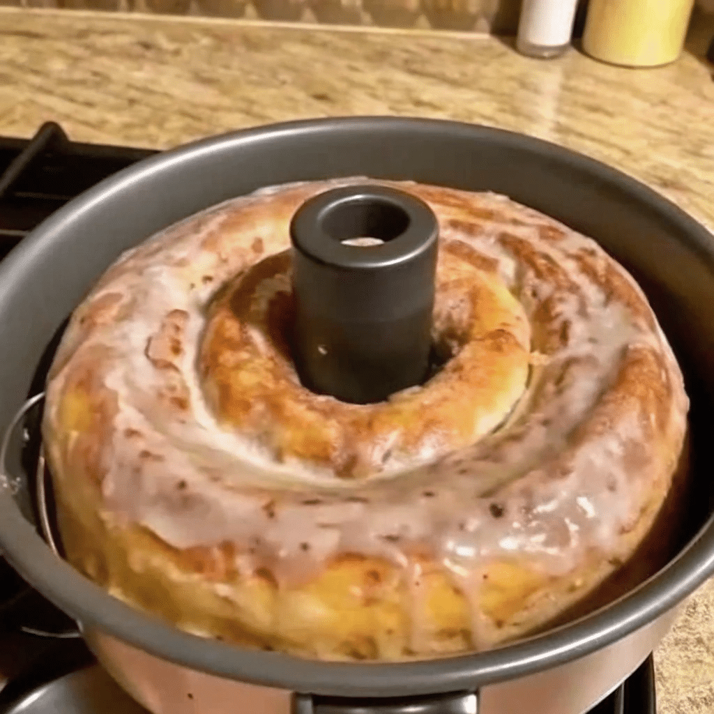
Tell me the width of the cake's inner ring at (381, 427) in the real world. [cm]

11.4cm

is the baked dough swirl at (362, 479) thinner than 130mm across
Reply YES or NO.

NO

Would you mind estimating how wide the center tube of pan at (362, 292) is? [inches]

1.9in

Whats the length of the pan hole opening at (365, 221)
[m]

0.031m

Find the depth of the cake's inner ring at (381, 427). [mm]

565mm

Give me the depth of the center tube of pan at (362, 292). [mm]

552mm

